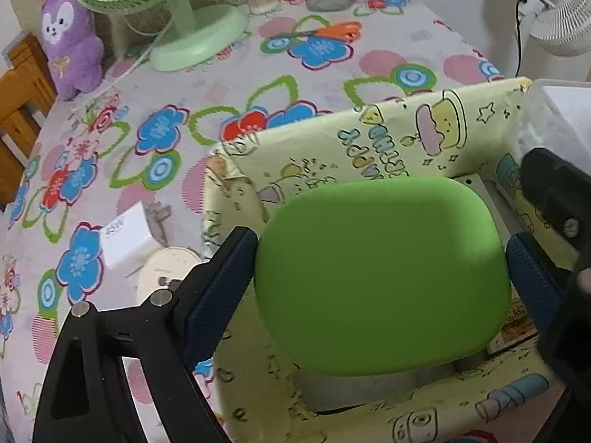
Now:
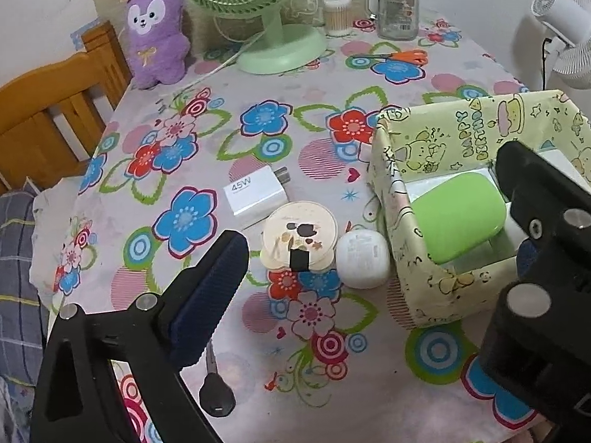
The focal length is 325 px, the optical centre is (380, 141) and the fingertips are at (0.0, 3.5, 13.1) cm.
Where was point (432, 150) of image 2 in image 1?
[314, 187]
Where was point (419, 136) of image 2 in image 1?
[285, 172]
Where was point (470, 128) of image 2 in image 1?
[369, 151]
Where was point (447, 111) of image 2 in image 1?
[324, 132]
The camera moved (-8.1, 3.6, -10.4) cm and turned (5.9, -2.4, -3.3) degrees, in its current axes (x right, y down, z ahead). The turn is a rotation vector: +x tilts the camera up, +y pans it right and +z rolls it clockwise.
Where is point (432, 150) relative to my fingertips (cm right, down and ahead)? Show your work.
Match in image 1: (314, 187)
Lens distortion: small
Corrected for the turn = (314, 187) rotated by (-5.9, 2.4, 3.3) degrees = (323, 218)
Disparity in x = 323 - 432 = -109 px
Pixels from centre = 323 - 380 = -57 px
Depth = (focal length × move right - pixels from centre × move ahead) / disparity = (325 × (-8.1) - (-57) × (-10.4)) / (-109) = (-2632.5 - 592.8) / (-109) = -3225.3 / (-109) = 29.6 cm
Right of the camera = (x - centre x) × depth / focal length = (432 - 380) × 29.6 / 325 = 4.7 cm
Down from the camera = (y - centre y) × depth / focal length = (150 - 141) × 29.6 / 325 = 0.8 cm
Offset = (right, down, depth) - fingertips = (4.7, 0.8, 29.6) - (0.0, 3.5, 13.1) = (4.7, -2.7, 16.5) cm
Between the fingers? no
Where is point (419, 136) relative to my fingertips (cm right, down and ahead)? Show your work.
Match in image 1: (285, 172)
Lens distortion: small
Corrected for the turn = (285, 172) rotated by (-5.9, 2.4, 3.3) degrees = (296, 200)
Disparity in x = 296 - 419 = -123 px
Pixels from centre = 296 - 380 = -84 px
Depth = (focal length × move right - pixels from centre × move ahead) / disparity = (325 × (-8.1) - (-84) × (-10.4)) / (-123) = (-2632.5 - 873.6) / (-123) = -3506.1 / (-123) = 28.5 cm
Right of the camera = (x - centre x) × depth / focal length = (419 - 380) × 28.5 / 325 = 3.4 cm
Down from the camera = (y - centre y) × depth / focal length = (136 - 141) × 28.5 / 325 = -0.4 cm
Offset = (right, down, depth) - fingertips = (3.4, -0.4, 28.5) - (0.0, 3.5, 13.1) = (3.4, -3.9, 15.4) cm
Between the fingers? no
